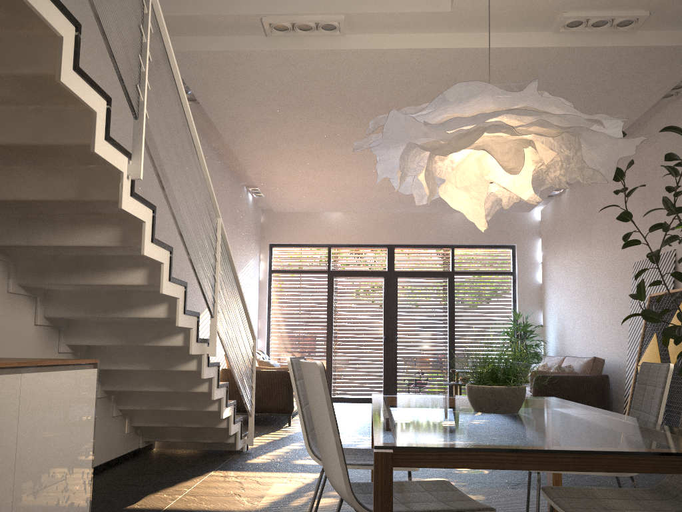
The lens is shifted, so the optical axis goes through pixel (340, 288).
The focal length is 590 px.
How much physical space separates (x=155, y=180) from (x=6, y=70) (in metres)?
3.39

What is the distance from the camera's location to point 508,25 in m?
4.71

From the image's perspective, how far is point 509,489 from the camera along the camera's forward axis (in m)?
4.14

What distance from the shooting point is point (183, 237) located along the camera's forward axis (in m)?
3.46

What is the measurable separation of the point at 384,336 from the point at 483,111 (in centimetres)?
868

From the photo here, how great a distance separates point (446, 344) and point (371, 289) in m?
1.71

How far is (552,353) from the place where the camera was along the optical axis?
9999 millimetres

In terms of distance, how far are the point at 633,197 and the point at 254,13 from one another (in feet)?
16.0

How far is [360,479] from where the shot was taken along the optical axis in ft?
14.3

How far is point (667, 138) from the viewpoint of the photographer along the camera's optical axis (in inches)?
243

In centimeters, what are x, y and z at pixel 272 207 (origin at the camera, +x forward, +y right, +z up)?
(1032, -121, 142)

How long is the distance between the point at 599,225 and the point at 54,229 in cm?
701

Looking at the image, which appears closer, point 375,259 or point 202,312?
point 202,312

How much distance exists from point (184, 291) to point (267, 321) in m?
7.31

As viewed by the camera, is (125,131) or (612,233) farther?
(612,233)

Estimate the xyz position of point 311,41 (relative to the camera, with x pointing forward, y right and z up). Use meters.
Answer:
(4.89, -0.25, 2.04)

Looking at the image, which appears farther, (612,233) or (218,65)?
(612,233)

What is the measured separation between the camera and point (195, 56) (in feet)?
16.5

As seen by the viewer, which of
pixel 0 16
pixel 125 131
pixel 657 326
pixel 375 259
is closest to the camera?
pixel 0 16

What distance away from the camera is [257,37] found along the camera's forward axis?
491 cm

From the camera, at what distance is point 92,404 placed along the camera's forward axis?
10.0 ft

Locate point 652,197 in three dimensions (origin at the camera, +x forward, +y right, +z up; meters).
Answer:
(6.49, 3.43, 1.00)

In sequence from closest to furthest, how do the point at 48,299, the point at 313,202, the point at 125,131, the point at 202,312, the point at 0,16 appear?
the point at 0,16, the point at 48,299, the point at 125,131, the point at 202,312, the point at 313,202
